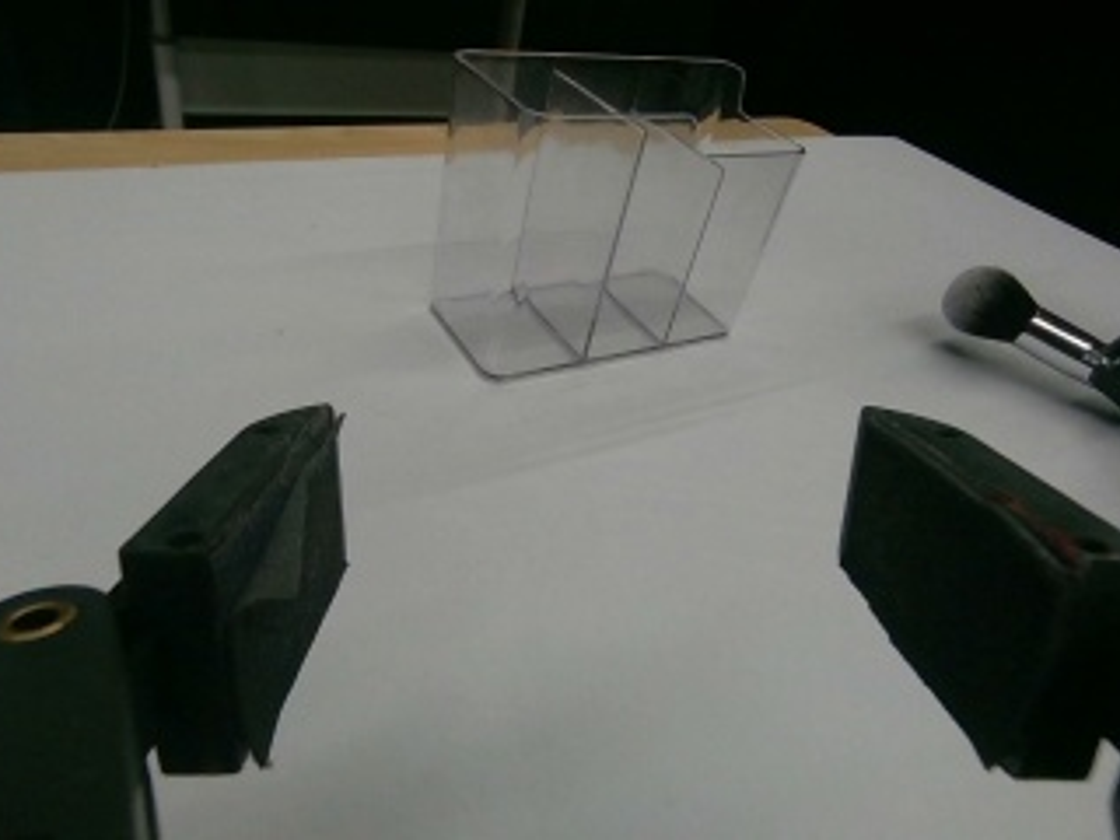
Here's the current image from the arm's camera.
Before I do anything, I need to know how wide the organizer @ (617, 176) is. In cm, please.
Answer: Around 13.1 centimetres, I'd say.
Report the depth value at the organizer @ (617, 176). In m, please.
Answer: Looks like 0.252 metres.
